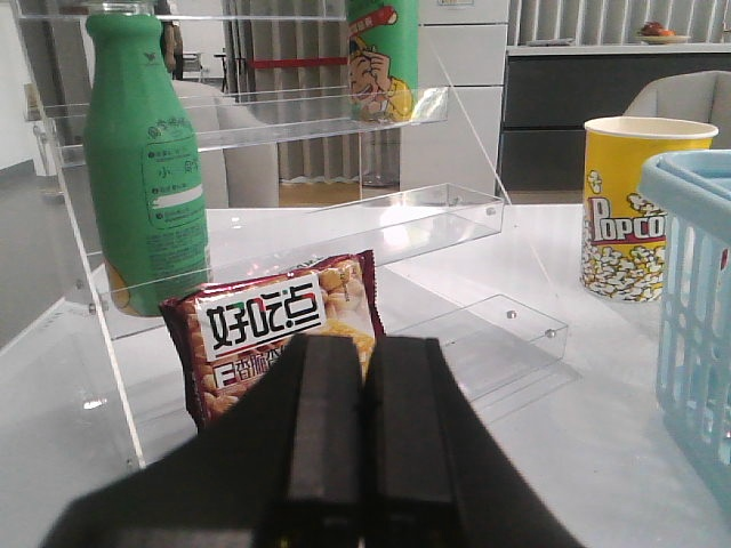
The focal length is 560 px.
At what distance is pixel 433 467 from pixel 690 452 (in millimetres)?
373

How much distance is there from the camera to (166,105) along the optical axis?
33.3cm

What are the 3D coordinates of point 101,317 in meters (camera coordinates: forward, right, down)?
(0.317, -0.149, 0.039)

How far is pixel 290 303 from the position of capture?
352mm

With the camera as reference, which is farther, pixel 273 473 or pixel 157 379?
pixel 157 379

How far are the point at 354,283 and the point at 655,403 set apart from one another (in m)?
0.25

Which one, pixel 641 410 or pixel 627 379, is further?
pixel 627 379

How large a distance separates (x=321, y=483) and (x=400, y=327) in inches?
19.16

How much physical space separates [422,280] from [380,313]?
9.6 centimetres

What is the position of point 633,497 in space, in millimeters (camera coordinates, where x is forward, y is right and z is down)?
(345, 163, 152)

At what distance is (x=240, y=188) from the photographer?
5.578 ft

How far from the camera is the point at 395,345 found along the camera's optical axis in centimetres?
10.7

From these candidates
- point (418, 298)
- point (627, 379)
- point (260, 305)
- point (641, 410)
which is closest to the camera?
point (260, 305)

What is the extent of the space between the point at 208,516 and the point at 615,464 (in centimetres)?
37.8

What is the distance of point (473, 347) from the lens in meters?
0.51

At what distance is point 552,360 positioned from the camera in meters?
0.49

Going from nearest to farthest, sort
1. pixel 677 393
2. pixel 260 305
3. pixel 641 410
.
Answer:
pixel 260 305
pixel 677 393
pixel 641 410

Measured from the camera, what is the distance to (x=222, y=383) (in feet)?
1.08

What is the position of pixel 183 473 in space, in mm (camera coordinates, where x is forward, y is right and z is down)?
(68, -22, 27)

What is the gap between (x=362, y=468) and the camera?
7.7 centimetres

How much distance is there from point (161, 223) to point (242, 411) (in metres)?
0.28

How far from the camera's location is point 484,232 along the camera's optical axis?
0.51m

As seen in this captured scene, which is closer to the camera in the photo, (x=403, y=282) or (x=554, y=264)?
(x=403, y=282)
